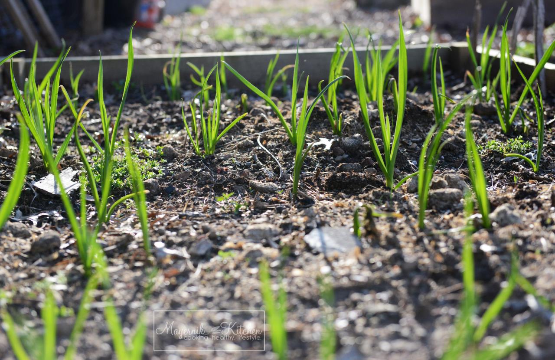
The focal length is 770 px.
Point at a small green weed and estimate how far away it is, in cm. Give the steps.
Pixel: (122, 169)
Endpoints: (92, 170), (164, 162)
Size in pixels = √((164 - 92)² + (170 - 162)²) = 72 px
True size ≈ 8.8 cm
Depth = focal length · true size / size in pixels = 770 · 8.8 / 72 = 94.1 cm
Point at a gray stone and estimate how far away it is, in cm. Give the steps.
Pixel: (332, 240)
Endpoints: (304, 238), (360, 242)
Size in pixels = √((360 - 304)² + (242 - 238)²) = 56 px
True size ≈ 5.3 cm
Depth = focal length · true size / size in pixels = 770 · 5.3 / 56 = 72.9 cm
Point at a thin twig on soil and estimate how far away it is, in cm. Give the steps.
Pixel: (272, 156)
Endpoints: (258, 135), (282, 174)
Size in pixels = √((282 - 258)² + (174 - 135)²) = 46 px
True size ≈ 5.4 cm
Depth = focal length · true size / size in pixels = 770 · 5.4 / 46 = 90.4 cm
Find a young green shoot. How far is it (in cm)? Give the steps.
Pixel: (108, 142)
Endpoints: (98, 225), (132, 27)
Size in pixels = √((132 - 98)² + (225 - 27)²) = 201 px
True size ≈ 20.3 cm
Depth = focal length · true size / size in pixels = 770 · 20.3 / 201 = 77.8 cm
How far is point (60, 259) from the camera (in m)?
0.74
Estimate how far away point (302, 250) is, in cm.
73.1
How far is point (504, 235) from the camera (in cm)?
71.4
